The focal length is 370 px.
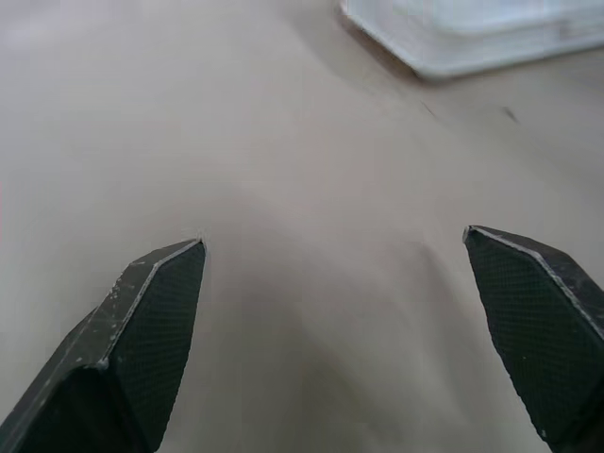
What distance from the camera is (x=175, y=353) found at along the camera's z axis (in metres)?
0.077

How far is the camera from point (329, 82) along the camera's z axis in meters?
0.196

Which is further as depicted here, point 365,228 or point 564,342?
point 365,228

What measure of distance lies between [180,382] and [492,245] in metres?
0.078

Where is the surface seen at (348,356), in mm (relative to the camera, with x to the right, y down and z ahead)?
(13, 37, 107)

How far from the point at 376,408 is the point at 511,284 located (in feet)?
0.157

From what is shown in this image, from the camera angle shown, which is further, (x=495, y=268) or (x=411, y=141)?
(x=411, y=141)

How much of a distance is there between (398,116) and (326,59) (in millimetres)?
59

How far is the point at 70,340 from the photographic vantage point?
0.060 metres

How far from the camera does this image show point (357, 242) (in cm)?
13.3

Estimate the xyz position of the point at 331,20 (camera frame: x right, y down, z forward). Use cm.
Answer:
(1.9, -13.3, 23.7)

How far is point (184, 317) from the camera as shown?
0.275 feet

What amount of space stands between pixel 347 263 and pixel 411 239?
2.6 cm

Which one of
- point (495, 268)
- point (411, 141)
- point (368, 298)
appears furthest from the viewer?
point (411, 141)

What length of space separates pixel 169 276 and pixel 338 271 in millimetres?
62

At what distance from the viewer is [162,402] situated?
0.232 ft

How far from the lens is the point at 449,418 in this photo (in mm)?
97

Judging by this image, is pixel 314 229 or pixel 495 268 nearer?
pixel 495 268

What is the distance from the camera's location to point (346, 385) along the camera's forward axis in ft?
0.333

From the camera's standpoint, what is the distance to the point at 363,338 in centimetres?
11.1

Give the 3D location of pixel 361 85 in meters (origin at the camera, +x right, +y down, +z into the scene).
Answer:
(0.031, -0.075, 0.196)

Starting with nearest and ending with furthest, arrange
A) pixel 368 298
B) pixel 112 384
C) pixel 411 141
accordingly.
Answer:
pixel 112 384, pixel 368 298, pixel 411 141
